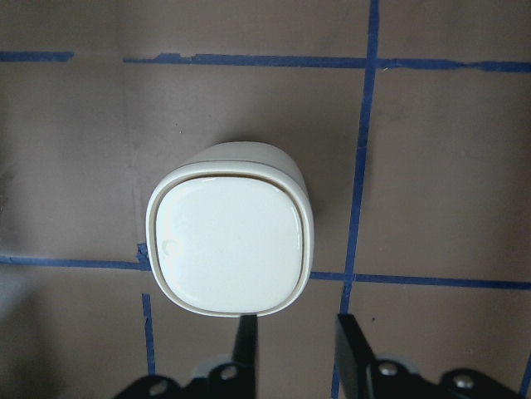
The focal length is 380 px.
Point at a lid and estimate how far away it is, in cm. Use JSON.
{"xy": [229, 240], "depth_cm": 29.4}
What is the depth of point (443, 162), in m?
0.400
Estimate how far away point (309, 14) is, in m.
0.365
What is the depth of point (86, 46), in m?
0.387
